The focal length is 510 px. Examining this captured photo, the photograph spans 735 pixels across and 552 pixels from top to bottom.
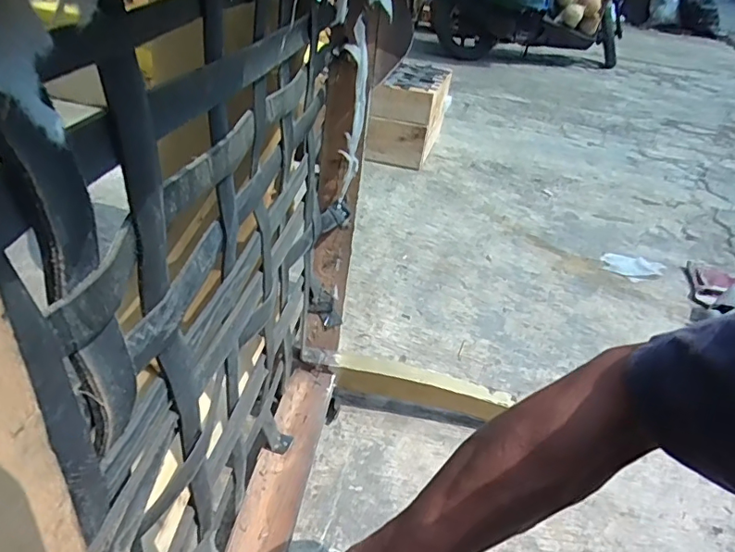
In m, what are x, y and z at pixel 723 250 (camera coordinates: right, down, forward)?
(0.934, -0.067, 1.351)

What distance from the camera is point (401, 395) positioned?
787 millimetres

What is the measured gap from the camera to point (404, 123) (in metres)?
1.570

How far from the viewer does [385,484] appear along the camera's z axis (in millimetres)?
707

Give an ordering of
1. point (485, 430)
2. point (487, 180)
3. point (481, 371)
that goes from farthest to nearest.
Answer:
point (487, 180)
point (481, 371)
point (485, 430)

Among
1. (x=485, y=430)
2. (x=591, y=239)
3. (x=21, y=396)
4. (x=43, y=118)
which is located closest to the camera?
(x=43, y=118)

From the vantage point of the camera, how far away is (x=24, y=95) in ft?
0.445

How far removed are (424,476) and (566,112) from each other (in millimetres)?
2100

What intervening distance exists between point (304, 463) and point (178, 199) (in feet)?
1.449

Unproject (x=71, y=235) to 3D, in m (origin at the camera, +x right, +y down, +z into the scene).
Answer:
(-0.124, -0.017, 0.215)

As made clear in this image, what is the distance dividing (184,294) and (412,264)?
86.0cm

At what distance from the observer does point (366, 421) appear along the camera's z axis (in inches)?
31.37

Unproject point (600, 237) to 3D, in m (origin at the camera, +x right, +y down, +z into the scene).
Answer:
(0.613, -0.101, 1.356)

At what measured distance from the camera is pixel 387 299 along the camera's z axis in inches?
41.27

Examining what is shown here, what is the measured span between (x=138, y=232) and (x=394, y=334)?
2.371 feet

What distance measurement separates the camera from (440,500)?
35.9 cm

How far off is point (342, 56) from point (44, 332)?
597 mm

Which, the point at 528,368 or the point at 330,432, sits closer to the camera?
the point at 330,432

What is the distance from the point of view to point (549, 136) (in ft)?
6.930

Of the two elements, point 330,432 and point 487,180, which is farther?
point 487,180

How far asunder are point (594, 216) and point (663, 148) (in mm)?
909

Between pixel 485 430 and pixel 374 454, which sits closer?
pixel 485 430

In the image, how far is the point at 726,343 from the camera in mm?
274
